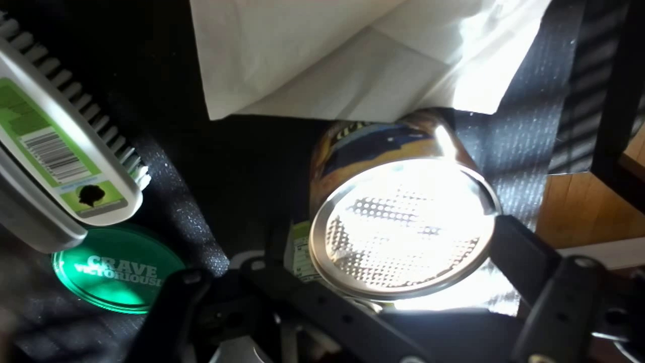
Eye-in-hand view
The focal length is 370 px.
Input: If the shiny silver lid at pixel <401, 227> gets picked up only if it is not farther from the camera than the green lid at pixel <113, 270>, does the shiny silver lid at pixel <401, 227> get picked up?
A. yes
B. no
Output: A
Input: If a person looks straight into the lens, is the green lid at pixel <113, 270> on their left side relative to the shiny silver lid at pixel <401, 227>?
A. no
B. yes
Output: A
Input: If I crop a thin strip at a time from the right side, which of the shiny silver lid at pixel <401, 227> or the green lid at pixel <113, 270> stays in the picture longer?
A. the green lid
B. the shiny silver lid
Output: A
